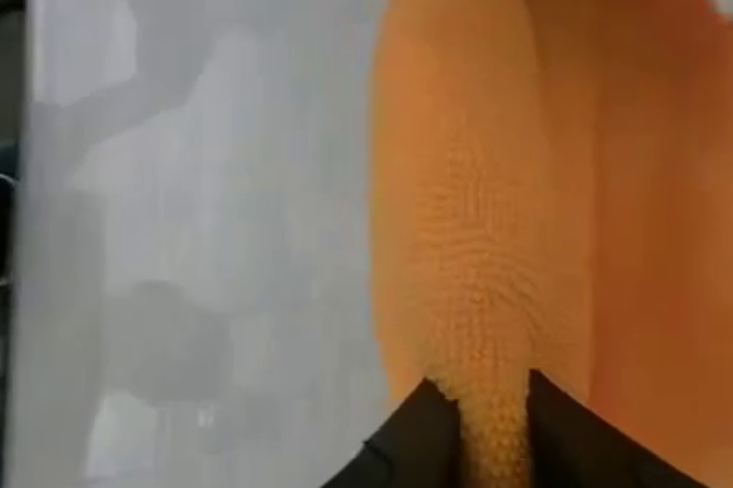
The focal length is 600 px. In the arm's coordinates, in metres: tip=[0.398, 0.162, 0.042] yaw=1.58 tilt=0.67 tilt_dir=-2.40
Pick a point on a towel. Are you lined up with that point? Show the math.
Towel: pixel (475, 333)
Spot straight below the gripper: (554, 384)
Error right in the picture ≈ 0.004 m
Error up in the picture ≈ 0.009 m
Picture right, in the arm's axes = (cos(yaw), sin(yaw)) = (cos(1.58), sin(1.58)) = (-0.009, 1.000)
Picture up, in the arm's axes = (-sin(yaw), cos(yaw)) = (-1.000, -0.009)
Move = error right · picture right + error up · picture up = 0.004 · (-0.009, 1.000) + 0.009 · (-1.000, -0.009) = (-0.009, 0.004) m
New position = tip + move = (0.398, 0.162) + (-0.009, 0.004) = (0.389, 0.166) m
Distance to move = √((-0.009)² + 0.004²) = 0.010 m
Lined up (within 0.02 m)? 0.010 < 0.02, so yes
